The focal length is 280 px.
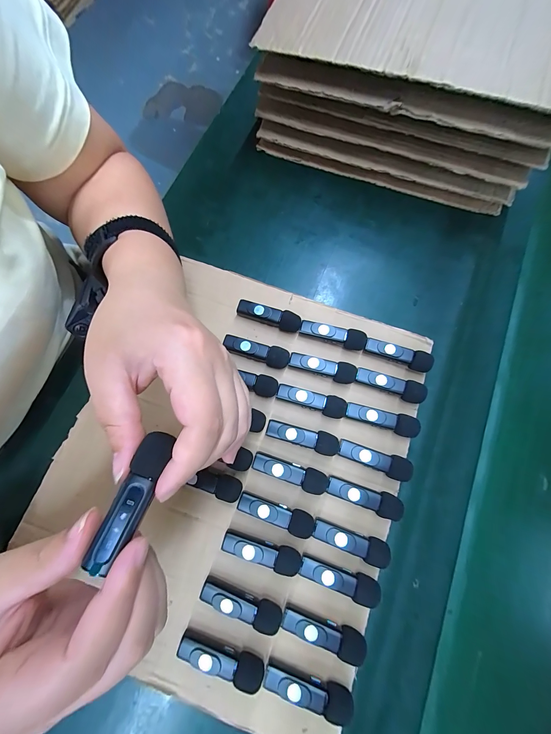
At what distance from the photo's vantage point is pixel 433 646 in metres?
0.222

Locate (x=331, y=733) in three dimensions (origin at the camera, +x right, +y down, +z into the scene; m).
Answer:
(0.041, 0.270, 0.204)

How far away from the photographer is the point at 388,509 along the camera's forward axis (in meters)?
0.229

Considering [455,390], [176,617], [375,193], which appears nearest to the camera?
[176,617]

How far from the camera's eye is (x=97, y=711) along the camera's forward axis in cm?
20.6

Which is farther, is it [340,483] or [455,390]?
[455,390]

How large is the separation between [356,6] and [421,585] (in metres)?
0.504

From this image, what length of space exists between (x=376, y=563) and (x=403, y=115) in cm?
39.4

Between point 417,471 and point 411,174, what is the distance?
31.4cm

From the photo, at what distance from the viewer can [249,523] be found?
24.0cm

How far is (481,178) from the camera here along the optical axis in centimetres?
28.4

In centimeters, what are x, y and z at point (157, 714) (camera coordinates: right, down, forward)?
(-8.8, 26.0, 20.7)

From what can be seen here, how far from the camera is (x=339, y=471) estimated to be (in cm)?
25.2

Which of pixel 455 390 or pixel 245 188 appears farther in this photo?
pixel 245 188

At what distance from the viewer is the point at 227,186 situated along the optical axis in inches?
13.10

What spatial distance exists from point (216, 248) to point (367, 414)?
0.235 metres

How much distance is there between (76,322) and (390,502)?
29.2cm

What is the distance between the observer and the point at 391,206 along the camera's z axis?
1.075 ft

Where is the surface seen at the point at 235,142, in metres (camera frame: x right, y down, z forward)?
(-0.049, -0.274, 0.338)

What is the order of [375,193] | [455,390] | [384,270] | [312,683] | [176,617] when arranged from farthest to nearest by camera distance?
[375,193], [384,270], [455,390], [176,617], [312,683]

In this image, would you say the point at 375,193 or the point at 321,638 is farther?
the point at 375,193

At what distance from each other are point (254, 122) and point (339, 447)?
371 millimetres

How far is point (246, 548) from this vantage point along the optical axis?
8.66 inches
